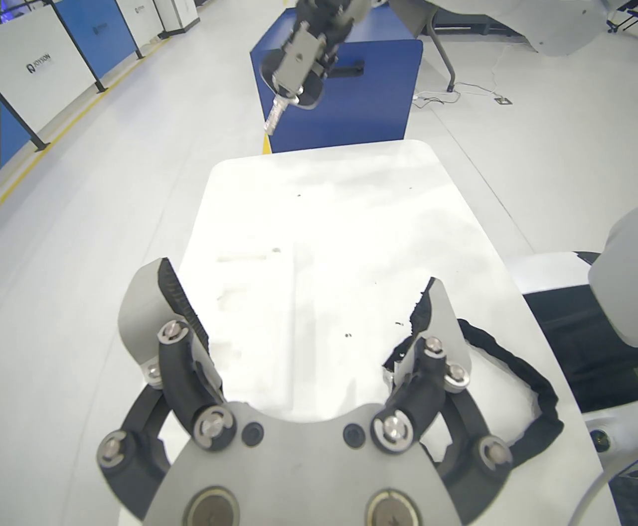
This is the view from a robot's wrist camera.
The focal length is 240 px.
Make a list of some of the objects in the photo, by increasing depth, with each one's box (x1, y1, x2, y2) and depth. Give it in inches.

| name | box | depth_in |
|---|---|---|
| black fabric strap | [458, 319, 564, 468] | 9.9 |
| blue cabinet | [251, 6, 422, 152] | 24.3 |

